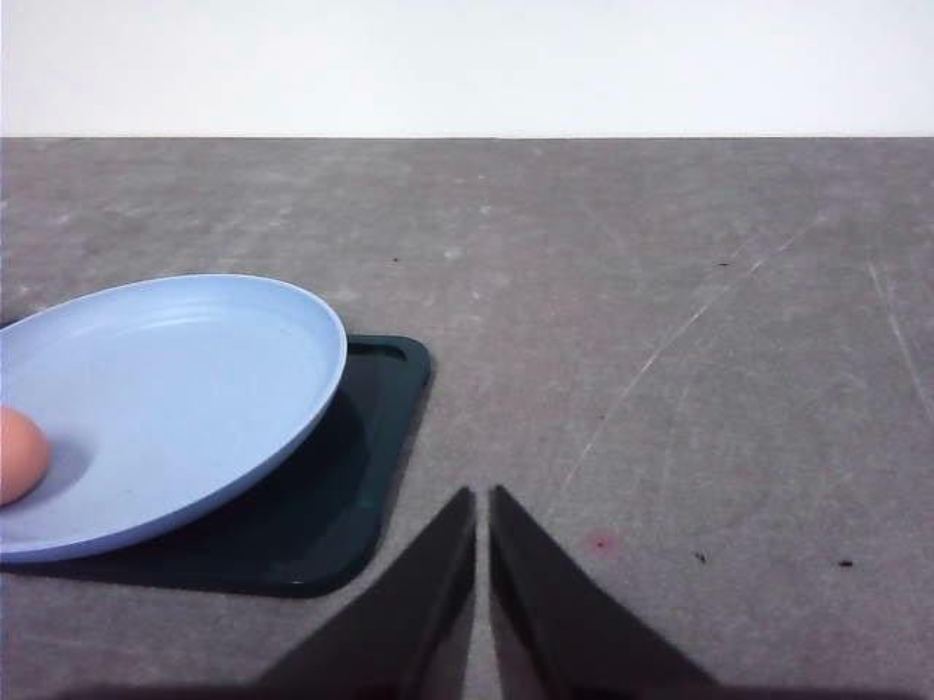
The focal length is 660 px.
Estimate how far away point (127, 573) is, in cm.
24.5
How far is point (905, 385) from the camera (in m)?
0.331
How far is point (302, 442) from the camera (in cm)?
30.1
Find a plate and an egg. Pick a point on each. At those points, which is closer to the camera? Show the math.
Plate: at (170, 390), depth ≈ 32.9 cm
Egg: at (24, 448), depth ≈ 26.2 cm
Compare the depths: 26.2 < 32.9
Closer to the camera: egg
